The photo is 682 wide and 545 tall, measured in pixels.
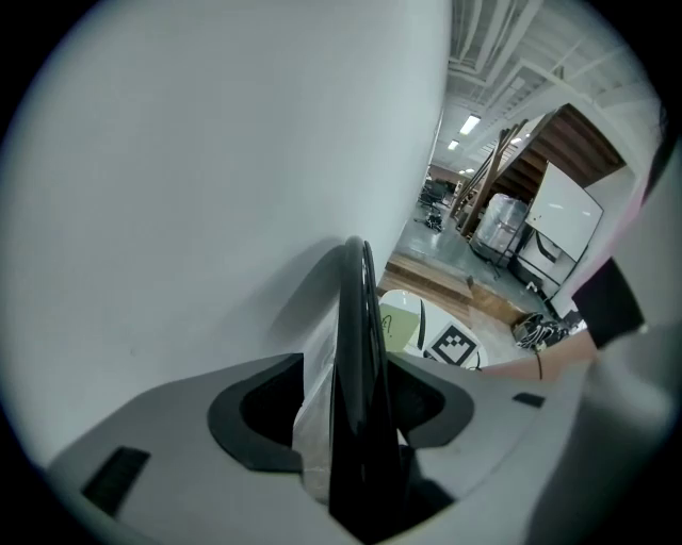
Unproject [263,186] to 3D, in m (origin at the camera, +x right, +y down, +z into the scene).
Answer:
(-0.055, -0.060, 0.095)

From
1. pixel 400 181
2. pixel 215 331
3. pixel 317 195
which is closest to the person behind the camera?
pixel 215 331

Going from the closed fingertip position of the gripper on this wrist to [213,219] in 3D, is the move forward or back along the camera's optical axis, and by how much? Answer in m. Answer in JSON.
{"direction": "back", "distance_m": 0.036}

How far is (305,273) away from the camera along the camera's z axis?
0.199m

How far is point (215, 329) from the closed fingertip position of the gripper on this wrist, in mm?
106

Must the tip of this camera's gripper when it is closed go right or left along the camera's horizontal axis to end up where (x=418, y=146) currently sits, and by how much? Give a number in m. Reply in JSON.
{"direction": "right", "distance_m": 0.400}

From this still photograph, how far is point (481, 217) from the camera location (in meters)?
2.700

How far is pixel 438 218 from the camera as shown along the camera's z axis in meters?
3.020

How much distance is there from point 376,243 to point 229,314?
558 millimetres

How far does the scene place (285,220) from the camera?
0.423 feet

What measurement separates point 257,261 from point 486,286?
2.293 meters

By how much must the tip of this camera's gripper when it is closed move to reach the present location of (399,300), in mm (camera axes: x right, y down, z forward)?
(268, 80, 674)

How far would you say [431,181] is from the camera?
4704 mm

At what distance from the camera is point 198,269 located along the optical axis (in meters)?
0.075

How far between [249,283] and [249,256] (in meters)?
0.024

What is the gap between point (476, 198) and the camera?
2.622 meters

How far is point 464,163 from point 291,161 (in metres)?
6.980

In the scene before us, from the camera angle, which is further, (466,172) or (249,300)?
(466,172)

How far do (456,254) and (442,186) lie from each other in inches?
155.41

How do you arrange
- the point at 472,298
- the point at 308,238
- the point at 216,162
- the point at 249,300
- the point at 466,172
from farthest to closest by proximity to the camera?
the point at 466,172 → the point at 472,298 → the point at 308,238 → the point at 249,300 → the point at 216,162

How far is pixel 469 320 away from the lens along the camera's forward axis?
1.347 meters

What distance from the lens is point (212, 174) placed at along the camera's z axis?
61 millimetres

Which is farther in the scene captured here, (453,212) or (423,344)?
(453,212)

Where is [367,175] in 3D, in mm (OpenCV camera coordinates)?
(39, -170, 248)

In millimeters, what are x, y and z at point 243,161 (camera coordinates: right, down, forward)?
(-59, -66, 73)

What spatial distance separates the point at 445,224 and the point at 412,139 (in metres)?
3.775

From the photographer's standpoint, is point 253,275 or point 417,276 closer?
point 253,275
